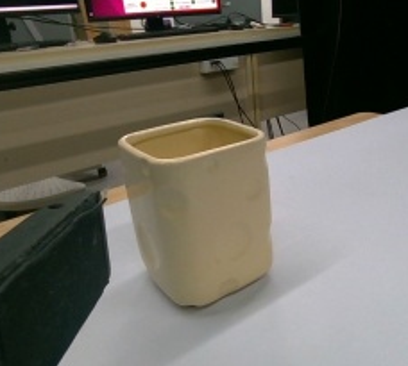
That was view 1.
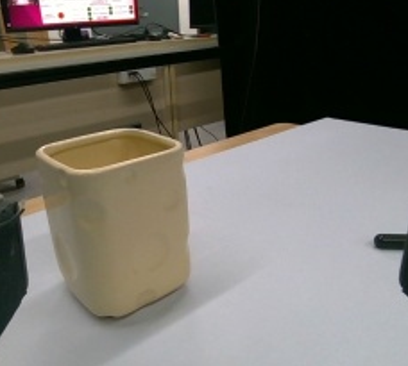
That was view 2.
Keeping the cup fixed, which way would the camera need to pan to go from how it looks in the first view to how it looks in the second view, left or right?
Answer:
Right.
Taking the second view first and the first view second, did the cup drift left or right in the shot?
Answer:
Right.
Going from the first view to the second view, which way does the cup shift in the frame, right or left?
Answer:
Left.
